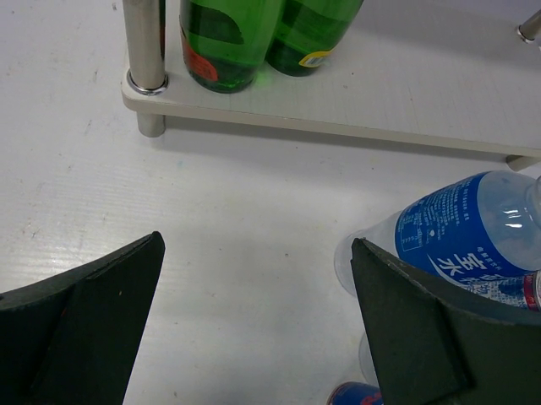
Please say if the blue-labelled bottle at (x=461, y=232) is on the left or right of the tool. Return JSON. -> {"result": "right"}
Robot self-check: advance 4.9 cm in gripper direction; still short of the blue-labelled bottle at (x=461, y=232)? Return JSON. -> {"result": false}
